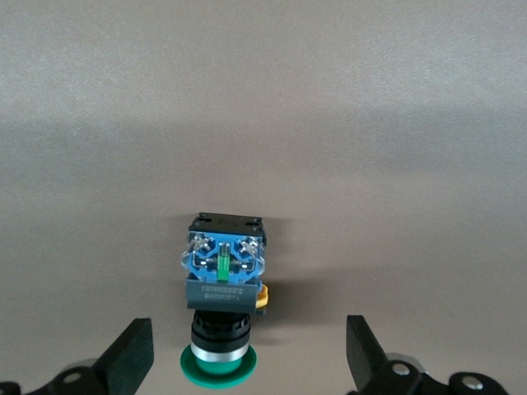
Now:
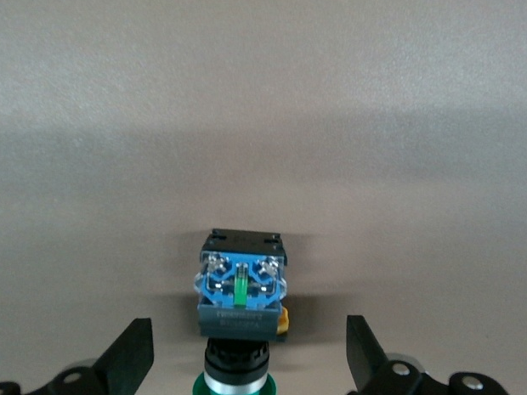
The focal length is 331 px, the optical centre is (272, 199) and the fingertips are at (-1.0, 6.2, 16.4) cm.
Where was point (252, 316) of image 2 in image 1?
[234, 290]
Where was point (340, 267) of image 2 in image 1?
[317, 249]
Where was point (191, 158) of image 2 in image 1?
[180, 147]
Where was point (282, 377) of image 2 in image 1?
[263, 350]
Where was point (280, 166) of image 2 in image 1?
[261, 156]
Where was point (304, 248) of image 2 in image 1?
[284, 231]
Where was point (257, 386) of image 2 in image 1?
[239, 354]
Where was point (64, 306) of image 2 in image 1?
[62, 284]
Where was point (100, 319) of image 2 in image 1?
[96, 297]
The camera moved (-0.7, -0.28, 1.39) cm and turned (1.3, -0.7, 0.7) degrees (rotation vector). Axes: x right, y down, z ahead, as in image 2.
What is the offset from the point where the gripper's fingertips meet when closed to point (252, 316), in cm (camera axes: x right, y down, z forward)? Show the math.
Same point in image 1: (234, 290)
Lens distortion: small
Without the rotation = (234, 290) rotated by (-1.3, 0.7, -0.7) degrees = (239, 298)
Shift in y = 298 - 316 = -18 px
Pixels from centre = 298 - 199 = 99 px
Depth = (focal length × move down - pixels from centre × move ahead) / shift = (331 × (-0.28) - 99 × 1.39) / (-18) = (-92.68 - 137.61) / (-18) = -230.29 / (-18) = 12.8 cm
Right of the camera = (x - centre x) × depth / focal length = (252 - 272) × 12.8 / 331 = -0.8 cm
Down from the camera = (y - centre y) × depth / focal length = (316 - 199) × 12.8 / 331 = 4.5 cm
From the fingertips = (right, down, depth) - fingertips = (-0.8, 4.5, 12.8) - (-1.0, 6.2, 16.4) = (0.2, -1.7, -3.6) cm
Between the fingers? no
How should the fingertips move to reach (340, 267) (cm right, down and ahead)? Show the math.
Same point in image 1: (317, 249)
Lens distortion: small
Without the rotation = (317, 249) rotated by (-1.3, 0.7, -0.7) degrees = (322, 256)
Shift in x = 322 - 340 = -18 px
Pixels from centre = 322 - 272 = 50 px
Depth = (focal length × move right - pixels from centre × move ahead) / shift = (331 × (-0.7) - 50 × 1.39) / (-18) = (-231.7 - 69.5) / (-18) = -301.2 / (-18) = 16.7 cm
Right of the camera = (x - centre x) × depth / focal length = (340 - 272) × 16.7 / 331 = 3.4 cm
Down from the camera = (y - centre y) × depth / focal length = (267 - 199) × 16.7 / 331 = 3.4 cm
From the fingertips = (right, down, depth) - fingertips = (3.4, 3.4, 16.7) - (-1.0, 6.2, 16.4) = (4.4, -2.8, 0.3) cm
Between the fingers? no
